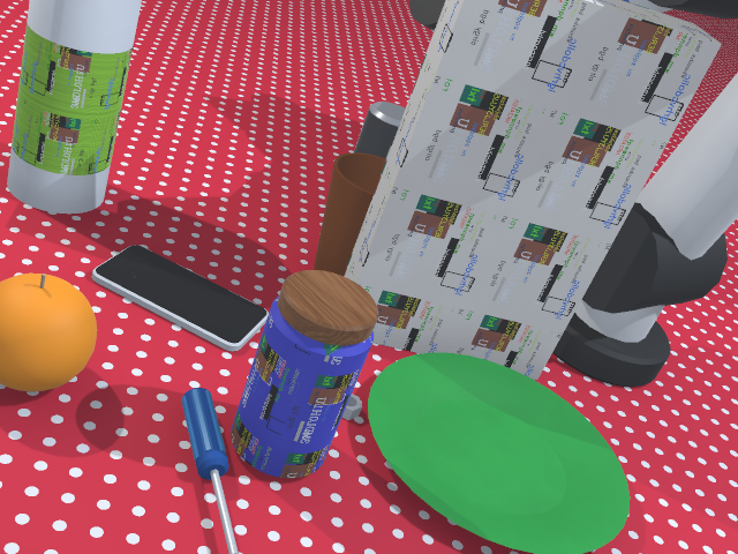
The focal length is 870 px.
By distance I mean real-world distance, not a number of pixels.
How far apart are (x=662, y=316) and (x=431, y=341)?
0.36 meters

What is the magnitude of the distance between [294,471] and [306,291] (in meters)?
0.13

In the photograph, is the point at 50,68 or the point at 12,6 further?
the point at 12,6

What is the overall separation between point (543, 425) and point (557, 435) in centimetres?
1.4

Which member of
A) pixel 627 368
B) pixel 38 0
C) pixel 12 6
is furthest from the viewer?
pixel 12 6

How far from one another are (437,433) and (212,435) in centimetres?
19.2

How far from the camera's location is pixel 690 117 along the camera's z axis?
1853 mm

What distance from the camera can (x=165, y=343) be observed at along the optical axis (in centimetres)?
67.1

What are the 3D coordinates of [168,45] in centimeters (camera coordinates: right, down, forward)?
(-28.4, -32.8, 122.1)

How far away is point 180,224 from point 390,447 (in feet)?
1.07

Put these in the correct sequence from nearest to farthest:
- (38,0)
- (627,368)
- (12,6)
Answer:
(38,0)
(627,368)
(12,6)

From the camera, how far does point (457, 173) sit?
68.1 centimetres

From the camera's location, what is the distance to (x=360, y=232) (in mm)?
758

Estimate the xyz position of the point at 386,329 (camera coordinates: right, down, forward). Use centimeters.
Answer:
(1.5, 4.6, 75.7)

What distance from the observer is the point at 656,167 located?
1473 millimetres

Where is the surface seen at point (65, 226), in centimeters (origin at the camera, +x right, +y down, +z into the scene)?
(-26.9, -4.4, 75.9)

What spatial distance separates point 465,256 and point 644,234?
0.17 metres

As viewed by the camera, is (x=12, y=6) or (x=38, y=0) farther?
(x=12, y=6)

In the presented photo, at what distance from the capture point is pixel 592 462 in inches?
27.72

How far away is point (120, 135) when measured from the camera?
0.94 metres

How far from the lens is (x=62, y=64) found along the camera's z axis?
0.70 metres

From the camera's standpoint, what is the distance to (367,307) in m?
0.55

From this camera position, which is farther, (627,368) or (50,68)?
(627,368)
